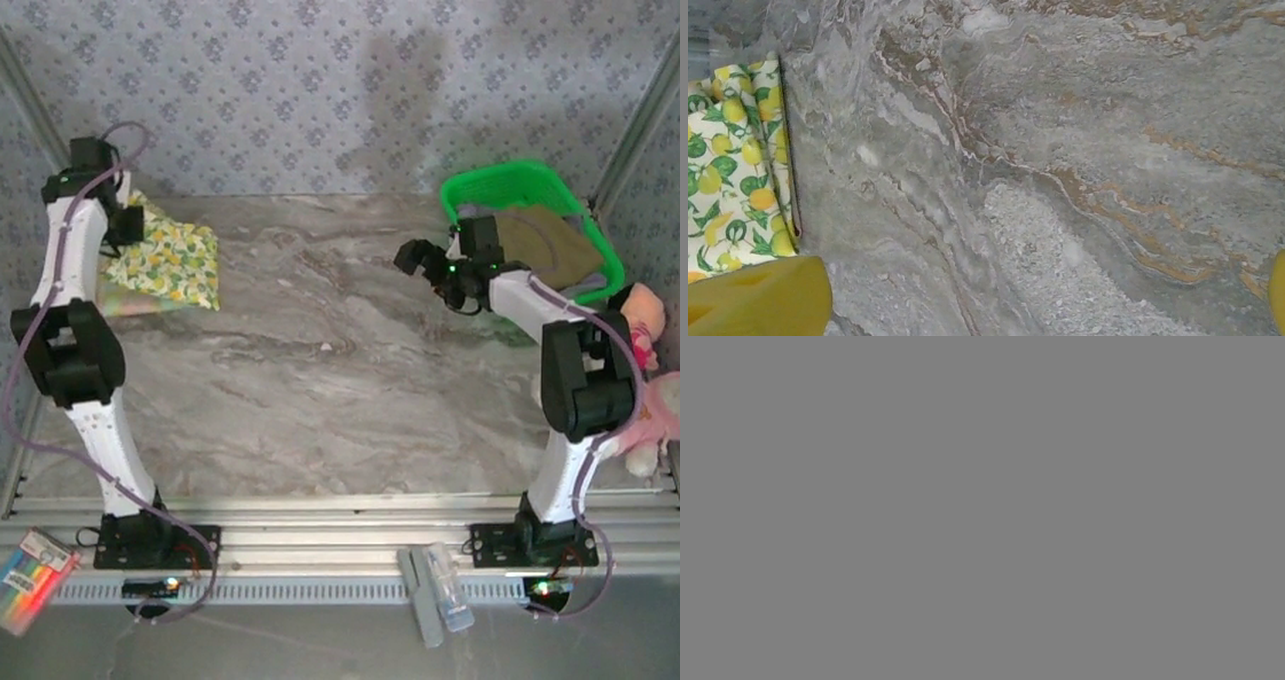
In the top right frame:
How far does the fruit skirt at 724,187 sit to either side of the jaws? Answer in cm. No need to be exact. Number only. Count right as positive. -30
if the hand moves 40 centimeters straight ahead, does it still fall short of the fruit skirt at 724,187 No
